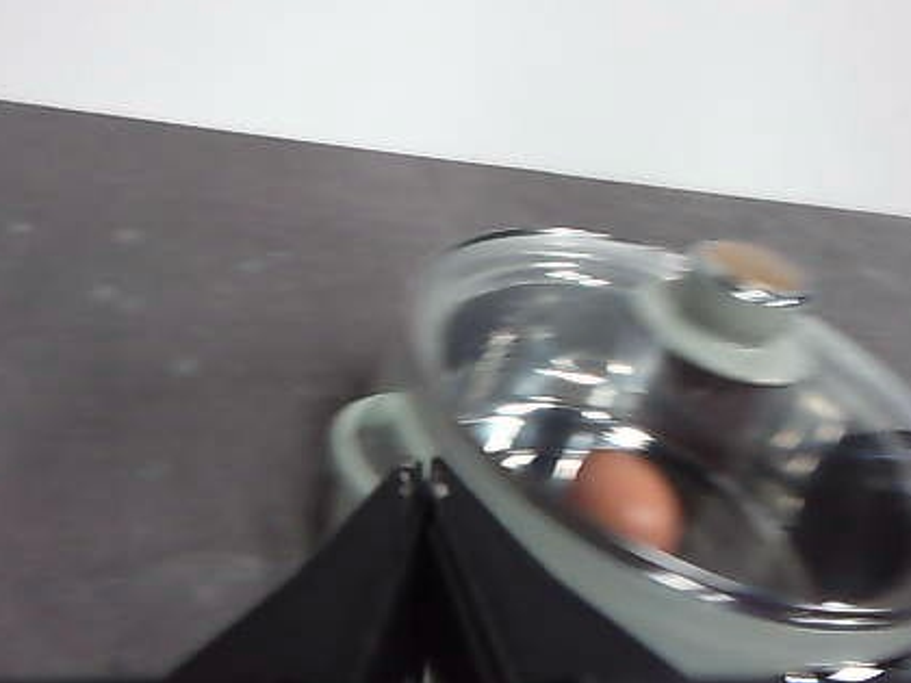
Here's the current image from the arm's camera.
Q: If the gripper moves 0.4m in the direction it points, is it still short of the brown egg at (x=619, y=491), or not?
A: No.
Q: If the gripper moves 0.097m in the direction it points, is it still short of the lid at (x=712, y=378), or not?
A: Yes.
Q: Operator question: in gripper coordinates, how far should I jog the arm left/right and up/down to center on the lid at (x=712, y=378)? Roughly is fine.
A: The gripper should go 0.11m right and 0.08m down.
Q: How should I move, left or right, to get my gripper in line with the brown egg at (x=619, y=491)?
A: My answer: right.
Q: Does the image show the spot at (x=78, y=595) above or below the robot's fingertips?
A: The spot at (x=78, y=595) appears below the robot's fingertips in the image.
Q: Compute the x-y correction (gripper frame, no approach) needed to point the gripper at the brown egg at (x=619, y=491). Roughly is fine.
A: You'd move 0.08m right and 0.15m down.
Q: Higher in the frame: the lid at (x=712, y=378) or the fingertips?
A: The lid at (x=712, y=378) is higher in the frame.
